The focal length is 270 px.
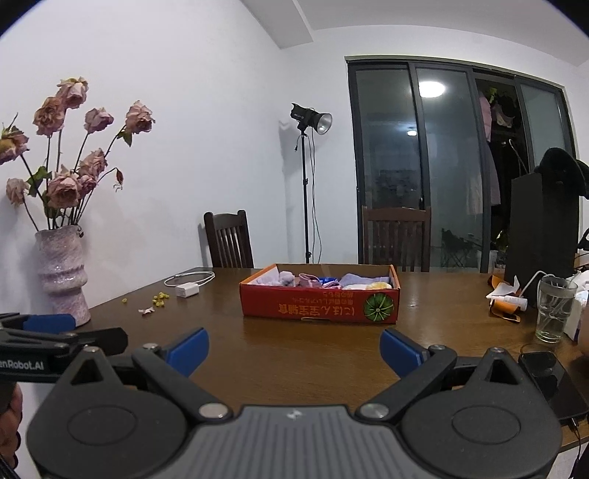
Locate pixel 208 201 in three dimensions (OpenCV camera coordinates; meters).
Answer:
(-0.404, -0.303, 1.201)

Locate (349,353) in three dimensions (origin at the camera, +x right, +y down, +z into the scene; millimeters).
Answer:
(83, 133, 402)

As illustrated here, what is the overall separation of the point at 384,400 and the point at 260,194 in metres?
1.809

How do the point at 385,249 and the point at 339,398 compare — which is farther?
the point at 385,249

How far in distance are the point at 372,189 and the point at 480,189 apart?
97.5 centimetres

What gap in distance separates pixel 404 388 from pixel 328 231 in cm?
218.0

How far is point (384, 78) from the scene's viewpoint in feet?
6.160

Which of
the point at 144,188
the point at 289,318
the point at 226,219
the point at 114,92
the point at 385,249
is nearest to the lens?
the point at 289,318

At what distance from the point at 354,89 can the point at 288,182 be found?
3.365ft

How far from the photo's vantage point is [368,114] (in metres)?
2.021

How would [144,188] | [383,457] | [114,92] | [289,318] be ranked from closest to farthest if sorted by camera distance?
1. [383,457]
2. [289,318]
3. [114,92]
4. [144,188]

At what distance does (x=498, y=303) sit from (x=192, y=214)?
43.87 inches

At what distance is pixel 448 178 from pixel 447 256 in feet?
2.210

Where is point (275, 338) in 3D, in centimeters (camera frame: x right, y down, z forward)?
(-3.5, 12.5, 46.3)

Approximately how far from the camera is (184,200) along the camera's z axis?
1.041m

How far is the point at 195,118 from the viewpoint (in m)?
1.043

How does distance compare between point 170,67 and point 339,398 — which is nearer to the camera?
point 339,398

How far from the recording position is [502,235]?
7.818 ft

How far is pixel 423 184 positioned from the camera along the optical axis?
1.995 meters

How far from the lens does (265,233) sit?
6.179ft

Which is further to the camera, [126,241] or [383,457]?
[126,241]

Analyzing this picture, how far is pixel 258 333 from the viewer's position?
19.19 inches

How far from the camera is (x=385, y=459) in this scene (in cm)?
4.1
